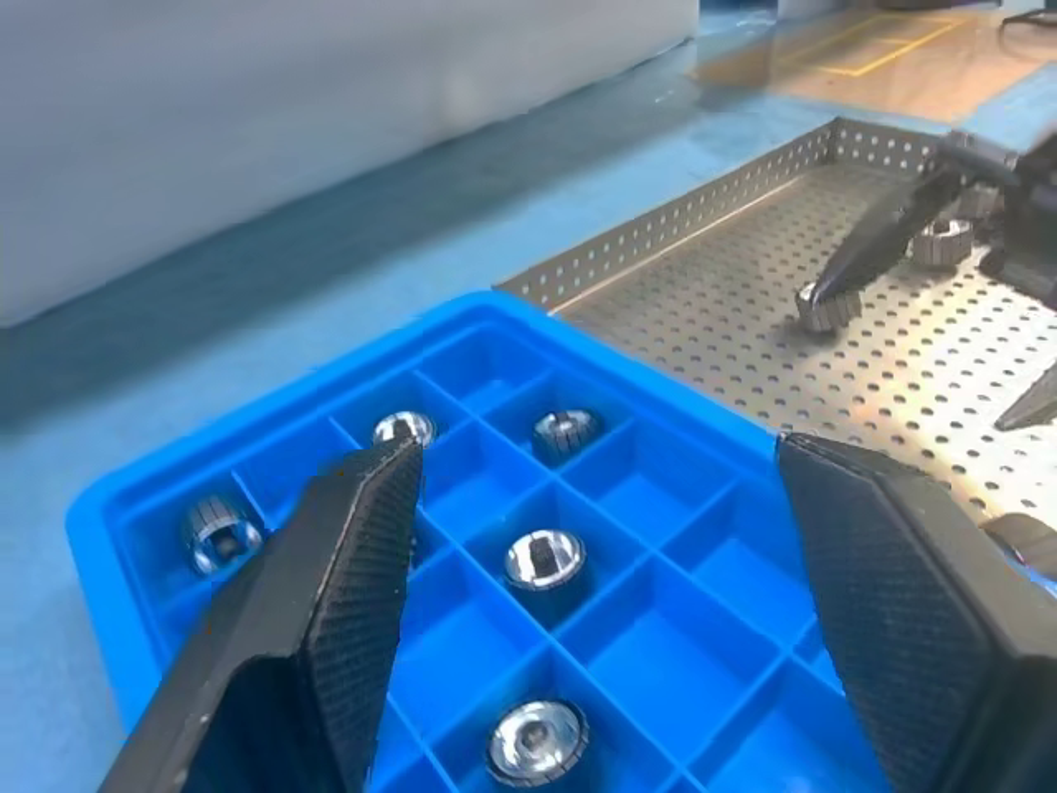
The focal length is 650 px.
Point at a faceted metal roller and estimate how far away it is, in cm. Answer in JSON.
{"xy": [537, 744], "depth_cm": 20.5}
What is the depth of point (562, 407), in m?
0.342
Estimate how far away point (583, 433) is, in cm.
31.5
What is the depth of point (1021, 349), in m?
0.374
